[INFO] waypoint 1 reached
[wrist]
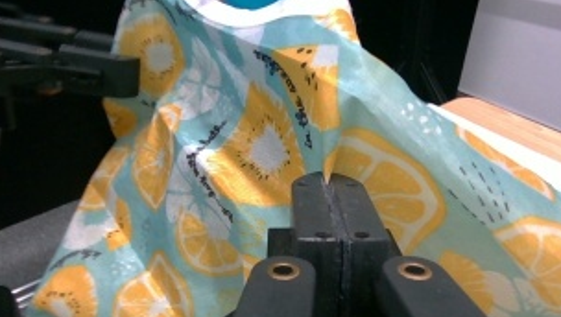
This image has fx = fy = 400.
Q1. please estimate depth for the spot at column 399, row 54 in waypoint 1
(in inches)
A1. Measured from the camera, the spot at column 399, row 54 in waypoint 1 is 60.1 in away.

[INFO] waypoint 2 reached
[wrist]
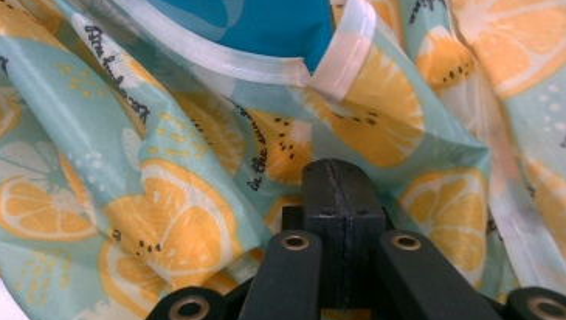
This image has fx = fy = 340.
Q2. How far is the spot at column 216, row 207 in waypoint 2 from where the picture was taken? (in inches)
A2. The z-distance from the camera to the spot at column 216, row 207 in waypoint 2 is 3.7 in.

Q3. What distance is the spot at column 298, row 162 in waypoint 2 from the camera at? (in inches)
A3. The spot at column 298, row 162 in waypoint 2 appears at a camera distance of 4.5 in.

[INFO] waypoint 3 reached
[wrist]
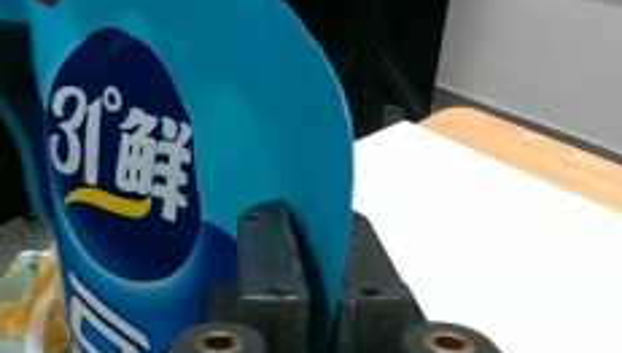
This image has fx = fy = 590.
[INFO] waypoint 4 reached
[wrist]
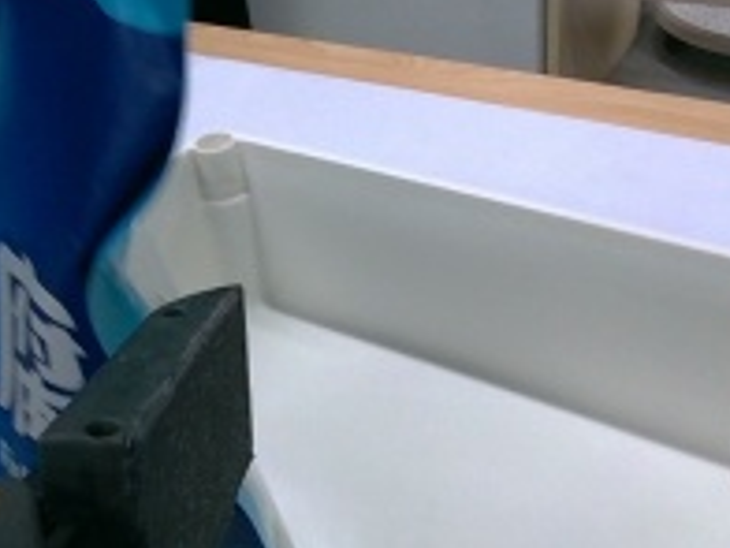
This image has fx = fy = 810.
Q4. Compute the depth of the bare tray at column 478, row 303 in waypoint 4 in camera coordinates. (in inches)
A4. In camera coordinates, the bare tray at column 478, row 303 in waypoint 4 has a depth of 12.2 in.

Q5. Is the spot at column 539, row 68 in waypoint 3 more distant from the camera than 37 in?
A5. yep

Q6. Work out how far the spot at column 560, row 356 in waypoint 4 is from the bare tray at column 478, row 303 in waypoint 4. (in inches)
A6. A string stretched from the spot at column 560, row 356 in waypoint 4 to the bare tray at column 478, row 303 in waypoint 4 would measure 1.5 in.

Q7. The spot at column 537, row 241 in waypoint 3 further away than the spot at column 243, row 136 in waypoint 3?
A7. yep

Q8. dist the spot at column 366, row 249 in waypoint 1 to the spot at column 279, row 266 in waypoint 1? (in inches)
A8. From the spot at column 366, row 249 in waypoint 1 to the spot at column 279, row 266 in waypoint 1 it is 0.7 in.

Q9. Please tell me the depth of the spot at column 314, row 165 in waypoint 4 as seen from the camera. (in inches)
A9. The spot at column 314, row 165 in waypoint 4 sits 12.8 in from the camera.

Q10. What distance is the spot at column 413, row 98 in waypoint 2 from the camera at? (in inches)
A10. Looking through the camera, the spot at column 413, row 98 in waypoint 2 is about 4.1 in away.

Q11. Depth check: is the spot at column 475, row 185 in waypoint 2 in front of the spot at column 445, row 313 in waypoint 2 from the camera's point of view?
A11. nope

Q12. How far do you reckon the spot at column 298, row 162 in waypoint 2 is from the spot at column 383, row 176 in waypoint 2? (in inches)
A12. The real-world distance between the spot at column 298, row 162 in waypoint 2 and the spot at column 383, row 176 in waypoint 2 is approximately 1.1 in.

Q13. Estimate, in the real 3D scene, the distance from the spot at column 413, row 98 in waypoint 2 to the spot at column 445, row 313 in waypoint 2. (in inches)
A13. The straight-line distance between the spot at column 413, row 98 in waypoint 2 and the spot at column 445, row 313 in waypoint 2 is 2.8 in.

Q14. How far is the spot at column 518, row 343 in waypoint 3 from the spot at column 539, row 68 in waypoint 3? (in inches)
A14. The 3D distance between the spot at column 518, row 343 in waypoint 3 and the spot at column 539, row 68 in waypoint 3 comes to 52.9 in.

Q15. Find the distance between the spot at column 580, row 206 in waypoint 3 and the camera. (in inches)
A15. From where the picture was taken, the spot at column 580, row 206 in waypoint 3 is about 18.1 in away.

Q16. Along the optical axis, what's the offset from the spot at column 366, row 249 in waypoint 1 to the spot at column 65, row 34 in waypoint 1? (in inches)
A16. Relative to the camera, the spot at column 65, row 34 in waypoint 1 is deeper than the spot at column 366, row 249 in waypoint 1 by 6.4 in.

